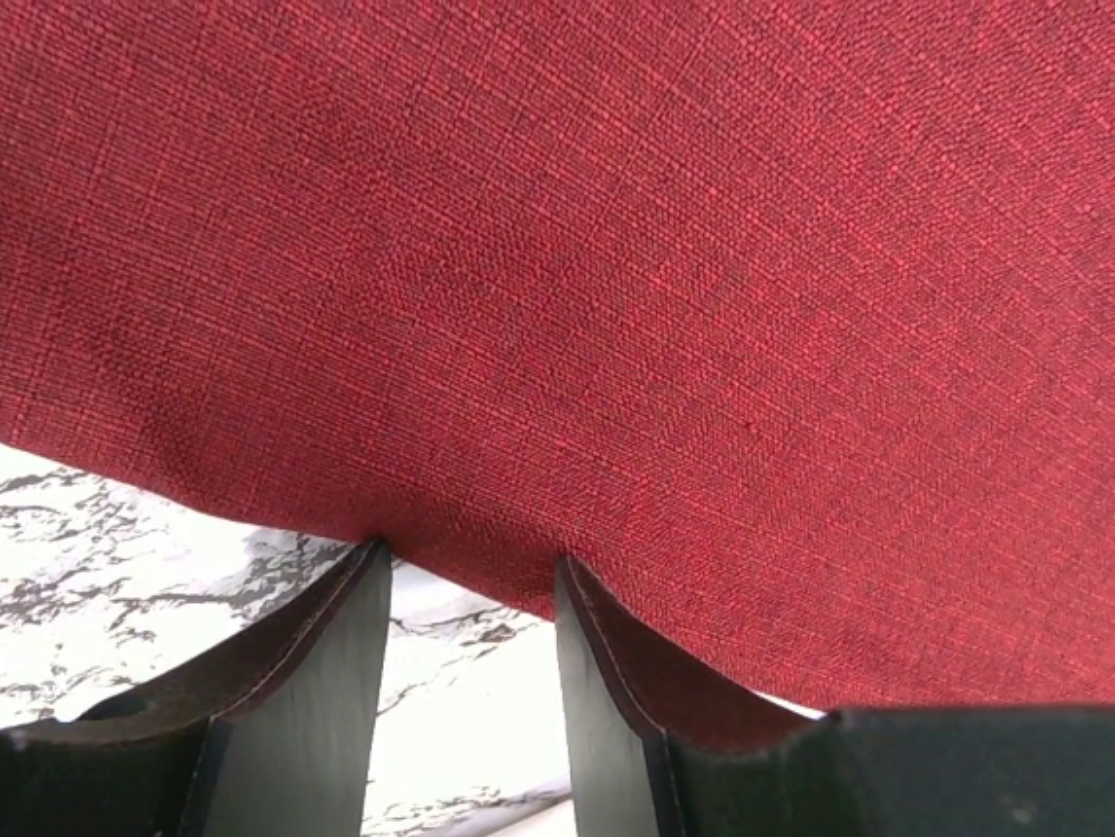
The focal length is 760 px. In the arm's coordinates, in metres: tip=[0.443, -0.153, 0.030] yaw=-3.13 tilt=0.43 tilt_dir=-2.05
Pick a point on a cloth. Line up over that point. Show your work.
Cloth: pixel (715, 300)
Where the gripper would land: (458, 550)
Offset right in the picture: about 0.050 m
Offset up in the picture: about 0.048 m
Picture right, in the arm's axes = (cos(yaw), sin(yaw)) = (cos(-3.13), sin(-3.13)) = (-1.000, -0.012)
Picture up, in the arm's axes = (-sin(yaw), cos(yaw)) = (0.012, -1.000)
Move = offset right * picture right + offset up * picture up = 0.050 * (-1.000, -0.012) + 0.048 * (0.012, -1.000) = (-0.049, -0.049) m
Target = tip + move = (0.443, -0.153) + (-0.049, -0.049) = (0.394, -0.202) m
Distance to move = sqrt((-0.049)^2 + (-0.049)^2) = 0.069 m
Already lined up (within 0.02 m)? 0.069 >= 0.02, so no
